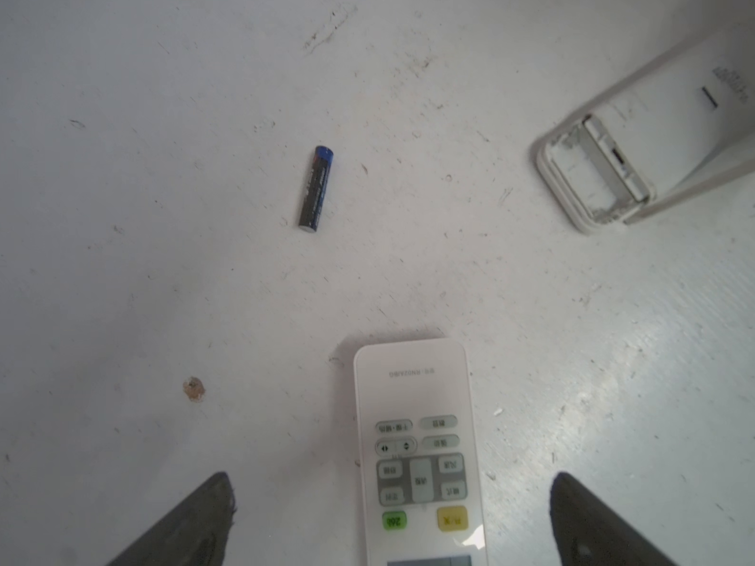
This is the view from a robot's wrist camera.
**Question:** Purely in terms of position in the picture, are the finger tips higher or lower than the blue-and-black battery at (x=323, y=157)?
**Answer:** In the picture, the finger tips appear lower than the blue-and-black battery at (x=323, y=157).

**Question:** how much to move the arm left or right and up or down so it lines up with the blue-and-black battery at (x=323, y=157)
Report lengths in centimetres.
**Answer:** Move 3.2 centimeters left and 7.7 centimeters up to align with the blue-and-black battery.

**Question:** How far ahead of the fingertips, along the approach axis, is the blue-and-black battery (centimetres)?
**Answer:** Still 13.3 centimeters.

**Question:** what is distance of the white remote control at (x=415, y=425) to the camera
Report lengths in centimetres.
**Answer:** Approximately 15.1 centimeters.

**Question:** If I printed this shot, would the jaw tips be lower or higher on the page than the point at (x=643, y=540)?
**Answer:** In the shot, the jaw tips appear higher than the point at (x=643, y=540).

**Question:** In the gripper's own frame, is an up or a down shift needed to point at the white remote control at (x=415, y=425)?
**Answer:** For pointing at the white remote control at (x=415, y=425), the required vertical shift in the gripper frame is down.

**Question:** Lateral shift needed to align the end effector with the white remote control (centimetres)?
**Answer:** 1.5 centimeters right, more or less.

